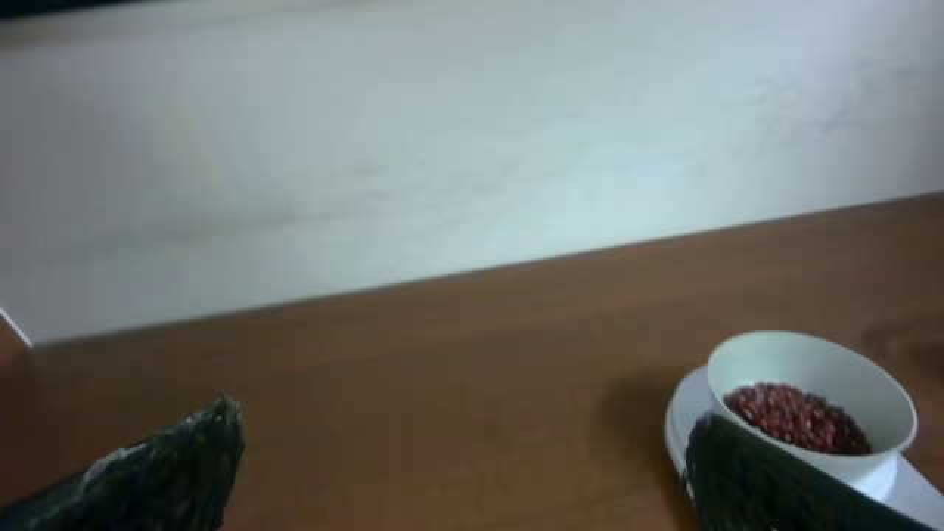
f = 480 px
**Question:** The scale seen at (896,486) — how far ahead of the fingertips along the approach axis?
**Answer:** 6.2 in

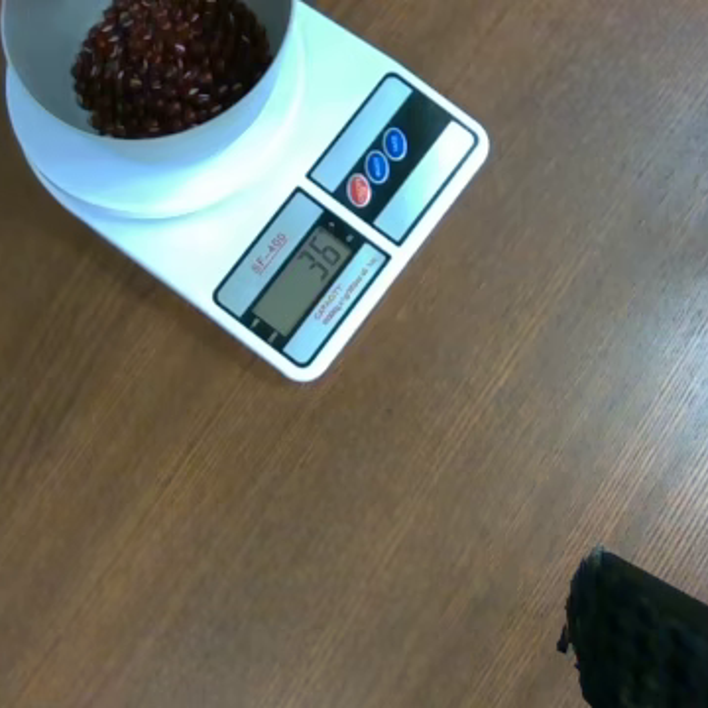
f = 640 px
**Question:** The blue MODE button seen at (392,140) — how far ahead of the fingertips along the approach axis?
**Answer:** 9.8 in

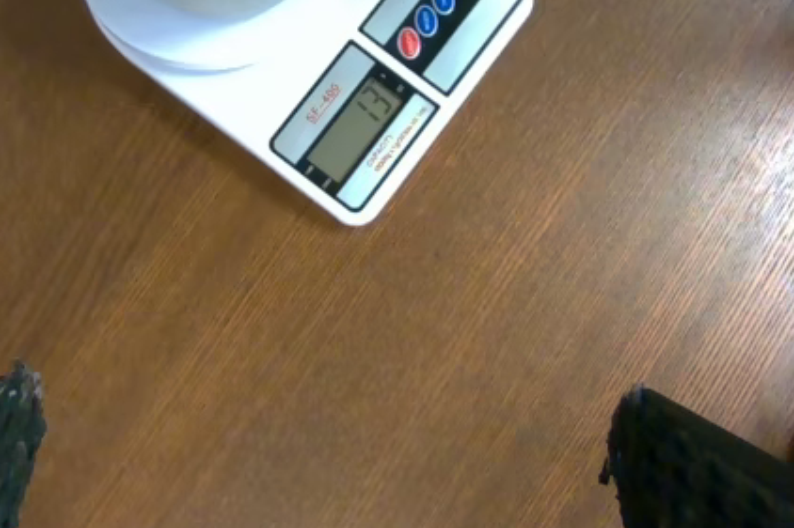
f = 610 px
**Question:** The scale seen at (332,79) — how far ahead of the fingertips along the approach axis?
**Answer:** 8.9 in

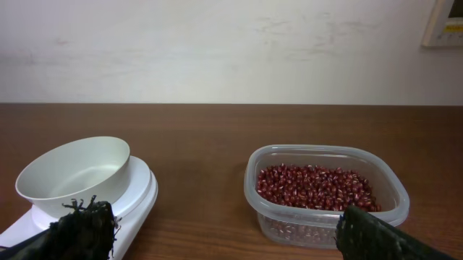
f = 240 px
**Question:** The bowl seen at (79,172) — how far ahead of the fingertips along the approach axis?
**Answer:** 7.8 in

